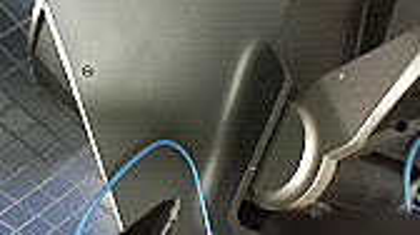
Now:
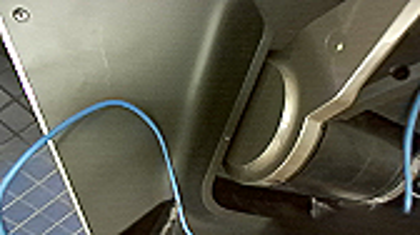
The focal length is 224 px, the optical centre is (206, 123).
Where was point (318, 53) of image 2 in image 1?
[333, 104]
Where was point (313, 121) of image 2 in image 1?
[330, 159]
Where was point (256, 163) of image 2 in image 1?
[280, 192]
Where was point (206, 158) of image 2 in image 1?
[233, 184]
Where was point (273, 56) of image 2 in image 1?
[293, 99]
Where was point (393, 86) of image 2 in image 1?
[394, 136]
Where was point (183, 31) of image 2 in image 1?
[215, 76]
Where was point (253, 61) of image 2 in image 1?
[276, 104]
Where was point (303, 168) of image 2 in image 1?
[321, 196]
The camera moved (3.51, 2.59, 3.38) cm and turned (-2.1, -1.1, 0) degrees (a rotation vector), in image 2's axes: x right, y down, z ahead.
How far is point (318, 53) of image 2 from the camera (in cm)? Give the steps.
Same point in image 1: (333, 104)
Lens distortion: small
With the camera's turn undone = (333, 104) rotated by (2.1, 1.1, 0) degrees = (339, 95)
Parallax in y = 95 - 53 = 42 px
Pixels from centre = 95 - 123 = -28 px
Depth = (focal length * move down - pixels from centre * move ahead) / parallax = (224 * 2.59 - (-28) * 3.38) / 42 = (580.16 - (-94.64)) / 42 = 674.8 / 42 = 16.1 cm
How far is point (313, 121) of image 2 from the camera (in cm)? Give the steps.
Same point in image 1: (330, 159)
Lens distortion: small
With the camera's turn undone = (330, 159) rotated by (2.1, 1.1, 0) degrees = (335, 151)
Parallax in y = 151 - 121 = 30 px
Pixels from centre = 151 - 123 = 28 px
Depth = (focal length * move down - pixels from centre * move ahead) / parallax = (224 * 2.59 - 28 * 3.38) / 30 = (580.16 - 94.64) / 30 = 485.52 / 30 = 16.2 cm
